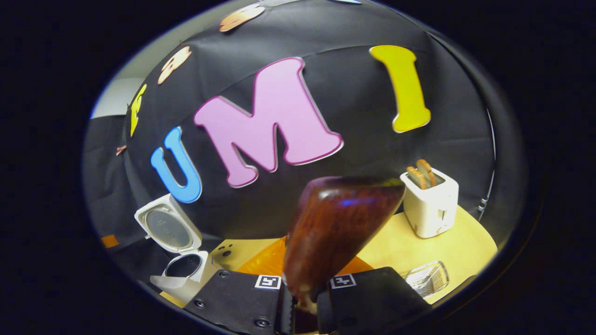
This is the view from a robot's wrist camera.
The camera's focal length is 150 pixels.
Q1. What's the camera depth reading for the spoon at pixel (337, 228)? Round it.
A1. 0.04 m.

Q2. Camera distance of the spot at (267, 231)? Round it.
A2. 0.56 m.

Q3. Tell me the distance from the viewpoint to the spot at (321, 138). Round it.
A3. 0.34 m.

Q4. Compared with the spot at (346, 63), is the spot at (187, 118) farther from the camera?
A4. Yes.

Q5. Tell me the distance from the viewpoint to the spot at (178, 206). Round it.
A5. 0.33 m.

Q6. Tell me if the spot at (357, 146) is nearer to the camera than 0.2 m.
A6. No.

Q7. At what distance from the camera does the spot at (301, 190) appear? Round it.
A7. 0.43 m.

Q8. Kindly provide the distance between the spot at (346, 63) and the spoon at pixel (337, 228). Round it.
A8. 0.40 m.

